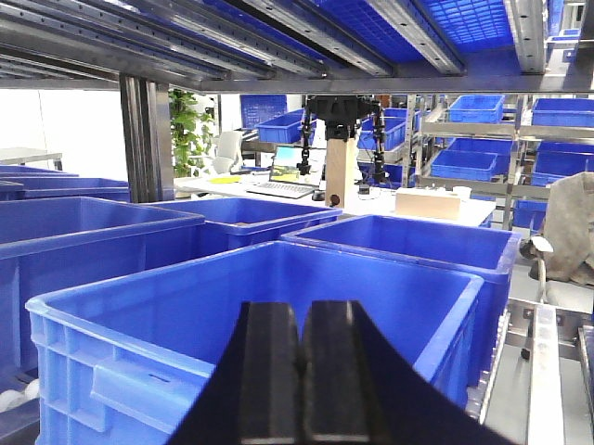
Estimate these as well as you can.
> i need the depth for the surface at (254, 200)
Give it in cm.
120.7 cm
> i need the depth for the surface at (428, 384)
Give it in cm.
8.4 cm
> i need the depth for the surface at (254, 83)
Give it in cm.
111.6 cm
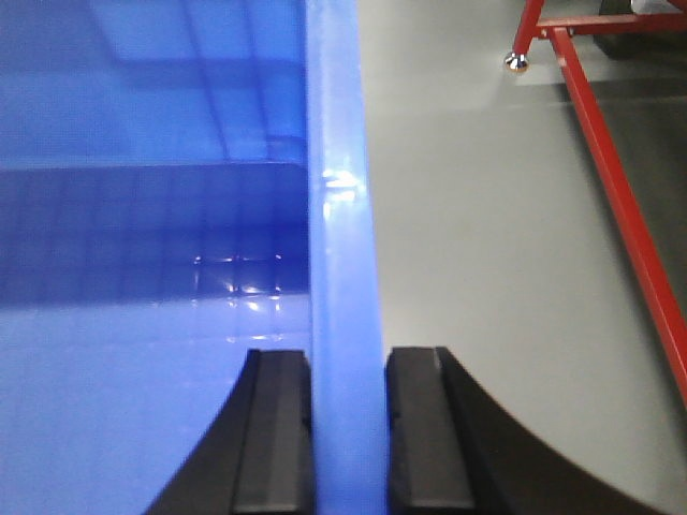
> i need the depth for the surface at (145, 498)
Give it in cm.
26.3 cm
> i need the depth for the surface at (419, 357)
Give it in cm.
10.9 cm
> i need the depth for the surface at (480, 281)
Give it in cm.
137.6 cm
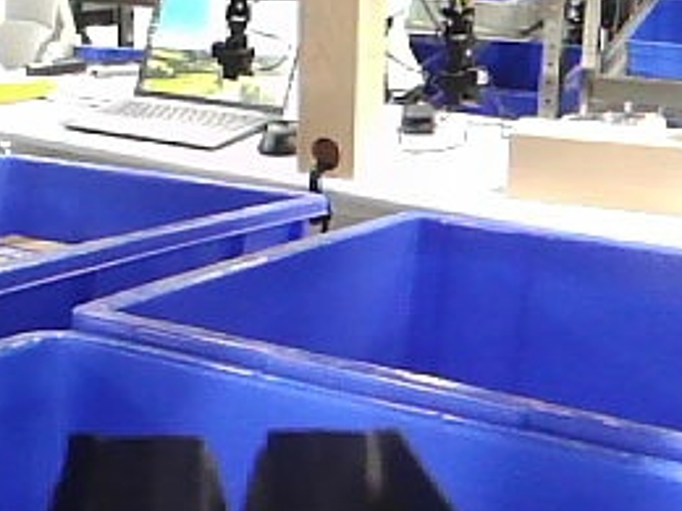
> i need the depth for the surface at (494, 433)
Give it in cm.
51.6 cm
> i need the depth for the surface at (98, 357)
Give it in cm.
58.1 cm
> i need the depth for the surface at (536, 145)
Give it in cm.
165.0 cm
